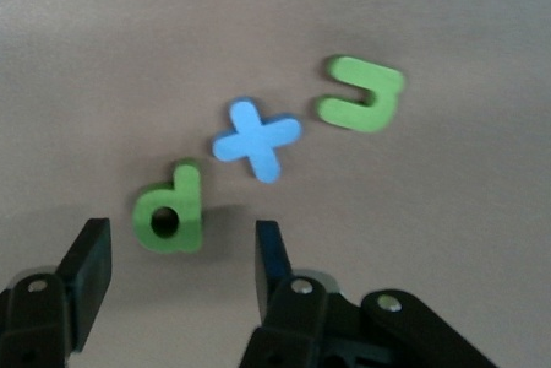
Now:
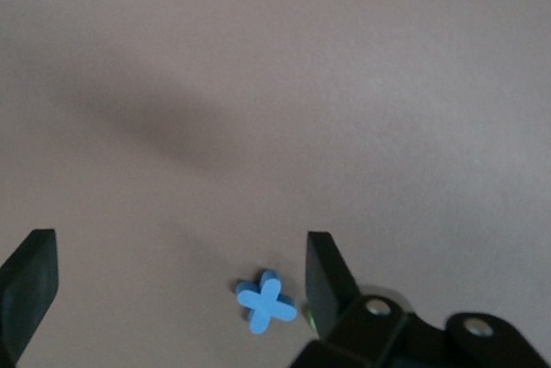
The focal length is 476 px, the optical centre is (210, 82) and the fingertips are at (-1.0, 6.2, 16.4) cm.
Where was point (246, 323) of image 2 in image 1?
[252, 176]
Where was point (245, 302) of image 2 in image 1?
[233, 154]
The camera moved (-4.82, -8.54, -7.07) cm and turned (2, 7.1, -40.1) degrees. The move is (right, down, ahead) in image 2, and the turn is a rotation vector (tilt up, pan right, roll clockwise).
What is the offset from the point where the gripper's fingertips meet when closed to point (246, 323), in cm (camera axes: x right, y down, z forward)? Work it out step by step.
Match in image 1: (252, 176)
Lens distortion: small
Without the rotation = (252, 176) rotated by (-2, -7.1, 40.1) degrees = (121, 178)
Shift in y = 178 − 323 = -145 px
Pixels from centre = 178 − 82 = 96 px
Depth = (focal length × move down − pixels from centre × move ahead) / shift = (476 × (-8.54) − 96 × (-7.07)) / (-145) = (-4065.04 − (-678.72)) / (-145) = -3386.32 / (-145) = 23.4 cm
Right of the camera = (x − centre x) × depth / focal length = (246 − 210) × 23.4 / 476 = 1.8 cm
Down from the camera = (y − centre y) × depth / focal length = (323 − 82) × 23.4 / 476 = 11.8 cm
Offset = (right, down, depth) − fingertips = (1.8, 11.8, 23.4) − (-1.0, 6.2, 16.4) = (2.8, 5.6, 7.0) cm
If I closed now, would that point be between the fingertips? no
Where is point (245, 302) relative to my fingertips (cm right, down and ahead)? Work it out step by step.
Match in image 1: (233, 154)
Lens distortion: small
Without the rotation = (233, 154) rotated by (-2, -7.1, 40.1) degrees = (120, 148)
Shift in y = 148 − 302 = -154 px
Pixels from centre = 148 − 82 = 66 px
Depth = (focal length × move down − pixels from centre × move ahead) / shift = (476 × (-8.54) − 66 × (-7.07)) / (-154) = (-4065.04 − (-466.62)) / (-154) = -3598.42 / (-154) = 23.4 cm
Right of the camera = (x − centre x) × depth / focal length = (245 − 210) × 23.4 / 476 = 1.7 cm
Down from the camera = (y − centre y) × depth / focal length = (302 − 82) × 23.4 / 476 = 10.8 cm
Offset = (right, down, depth) − fingertips = (1.7, 10.8, 23.4) − (-1.0, 6.2, 16.4) = (2.7, 4.6, 7.0) cm
If I closed now, would that point be between the fingertips? no
